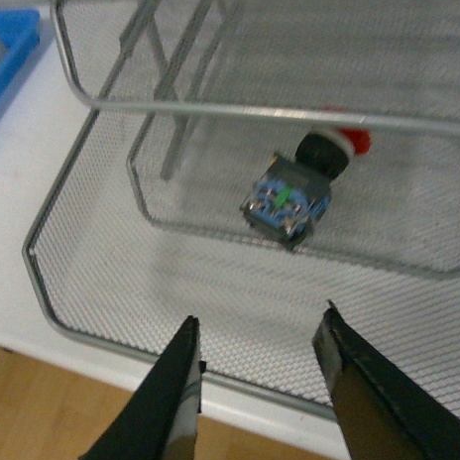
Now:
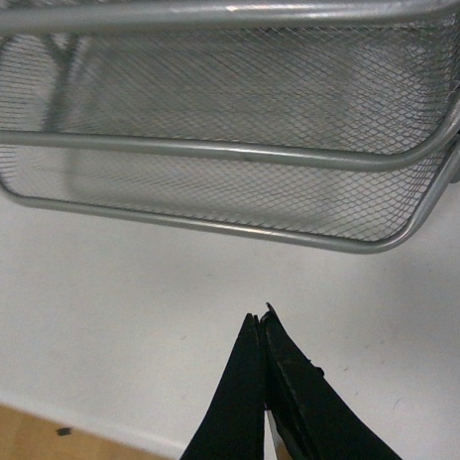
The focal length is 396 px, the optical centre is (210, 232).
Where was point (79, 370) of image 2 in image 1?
hidden
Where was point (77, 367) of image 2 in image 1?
hidden
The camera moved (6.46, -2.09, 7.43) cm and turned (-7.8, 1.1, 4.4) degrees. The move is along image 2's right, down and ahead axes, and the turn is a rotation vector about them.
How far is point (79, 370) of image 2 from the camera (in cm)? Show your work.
Match in image 1: hidden, so can't triangulate
Estimated depth: about 24.3 cm
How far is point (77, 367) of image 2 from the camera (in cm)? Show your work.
Match in image 1: hidden, so can't triangulate
Estimated depth: about 24.3 cm
